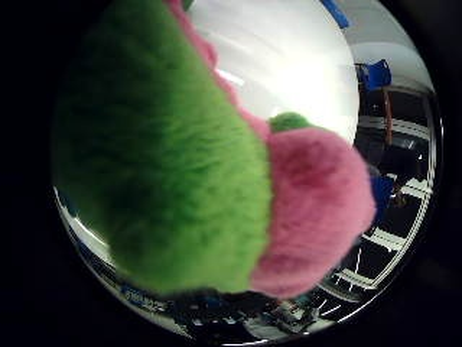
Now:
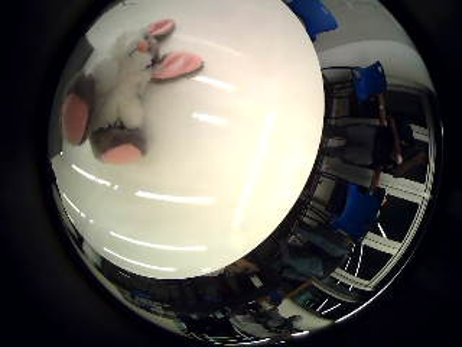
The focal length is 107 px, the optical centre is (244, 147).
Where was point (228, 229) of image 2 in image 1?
[333, 117]
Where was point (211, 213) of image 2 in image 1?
[323, 74]
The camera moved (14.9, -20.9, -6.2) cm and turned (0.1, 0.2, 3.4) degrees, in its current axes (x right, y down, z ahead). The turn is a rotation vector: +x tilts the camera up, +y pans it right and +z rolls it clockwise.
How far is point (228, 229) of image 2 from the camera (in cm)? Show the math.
In image 1: (333, 117)
Lens distortion: too large to triangulate
Depth ~ 17.9 cm
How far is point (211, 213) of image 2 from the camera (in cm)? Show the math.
In image 1: (323, 74)
Lens distortion: too large to triangulate
Depth ~ 15.9 cm
